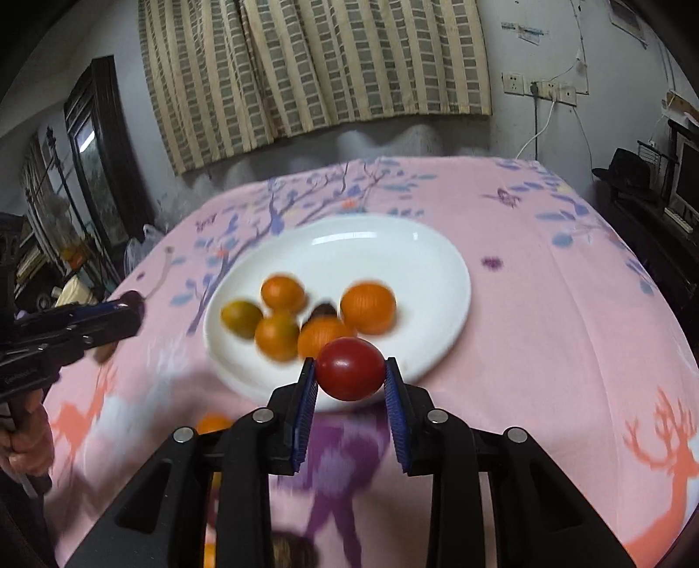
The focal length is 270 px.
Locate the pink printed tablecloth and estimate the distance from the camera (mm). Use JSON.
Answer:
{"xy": [546, 332], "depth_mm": 180}

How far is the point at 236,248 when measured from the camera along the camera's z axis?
1.332ft

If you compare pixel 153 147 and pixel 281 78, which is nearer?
pixel 281 78

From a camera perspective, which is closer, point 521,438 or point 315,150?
point 521,438

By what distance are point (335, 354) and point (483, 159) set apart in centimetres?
59.5

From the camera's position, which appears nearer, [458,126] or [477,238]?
[477,238]

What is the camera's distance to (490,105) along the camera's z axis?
2.022 ft

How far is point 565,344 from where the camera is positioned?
16.6cm

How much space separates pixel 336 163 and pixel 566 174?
0.983 m

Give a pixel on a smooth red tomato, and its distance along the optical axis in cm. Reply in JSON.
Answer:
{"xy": [351, 369], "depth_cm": 10.6}

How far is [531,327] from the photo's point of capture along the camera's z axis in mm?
189

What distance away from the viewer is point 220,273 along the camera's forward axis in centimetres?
35.8

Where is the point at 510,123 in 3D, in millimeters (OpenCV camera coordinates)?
(602, -662, 729)

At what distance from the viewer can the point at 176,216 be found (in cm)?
102.7

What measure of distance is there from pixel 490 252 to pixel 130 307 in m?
0.335

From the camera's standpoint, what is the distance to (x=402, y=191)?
440 millimetres

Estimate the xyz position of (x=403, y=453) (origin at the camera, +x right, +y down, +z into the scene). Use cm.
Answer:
(1.6, 4.9, 7.3)

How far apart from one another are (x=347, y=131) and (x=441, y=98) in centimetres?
39.6

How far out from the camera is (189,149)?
35.56 inches
